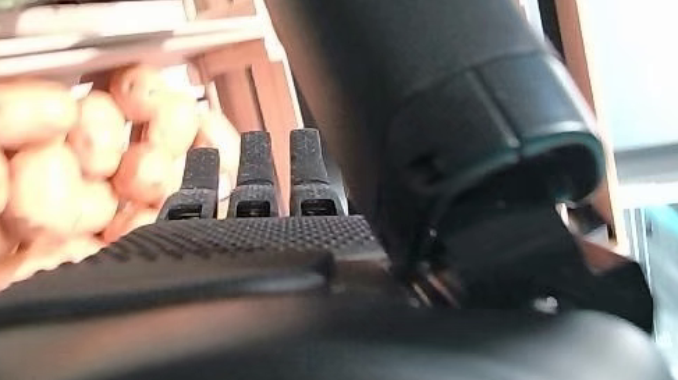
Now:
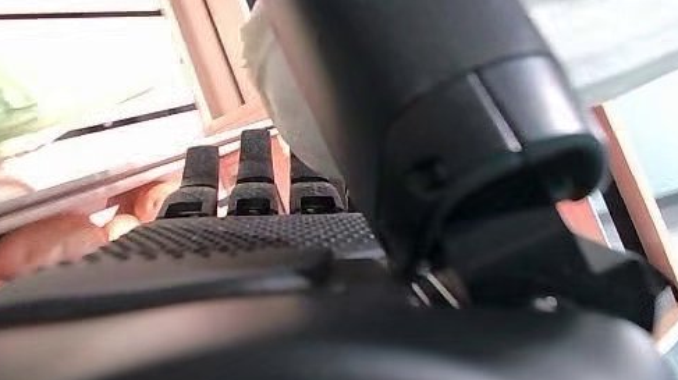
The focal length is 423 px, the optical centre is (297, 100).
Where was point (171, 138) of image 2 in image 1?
[150, 21]
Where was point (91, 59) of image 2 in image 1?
out of view
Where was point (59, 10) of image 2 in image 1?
out of view
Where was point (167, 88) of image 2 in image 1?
out of view
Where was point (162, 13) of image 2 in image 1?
out of view
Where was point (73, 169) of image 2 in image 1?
[46, 38]
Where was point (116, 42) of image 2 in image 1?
out of view
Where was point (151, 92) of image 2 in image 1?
out of view
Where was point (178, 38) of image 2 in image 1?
out of view
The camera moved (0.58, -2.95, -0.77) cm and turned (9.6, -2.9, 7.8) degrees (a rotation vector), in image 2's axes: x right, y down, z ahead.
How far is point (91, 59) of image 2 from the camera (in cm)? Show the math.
Same point in image 1: out of view, so can't triangulate
Depth ≈ 53.3 cm
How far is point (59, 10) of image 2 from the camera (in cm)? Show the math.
Same point in image 1: out of view, so can't triangulate
Depth ≈ 52.6 cm
